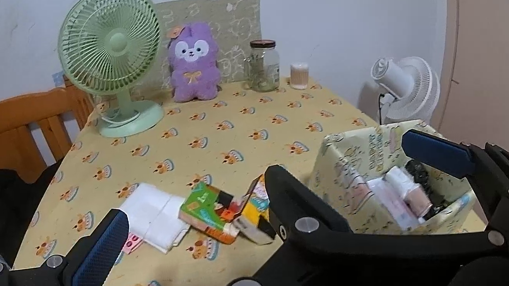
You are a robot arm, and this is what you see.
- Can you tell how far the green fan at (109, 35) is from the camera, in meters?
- The camera is 0.358 m from the green fan at (109, 35).
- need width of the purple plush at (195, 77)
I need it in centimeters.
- Approximately 12.5 cm.
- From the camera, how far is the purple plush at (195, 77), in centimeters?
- Maybe 60.0 cm.
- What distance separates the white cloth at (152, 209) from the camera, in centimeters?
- I'd estimate 27.4 cm.
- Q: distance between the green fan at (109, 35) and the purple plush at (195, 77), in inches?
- Roughly 10.9 in.
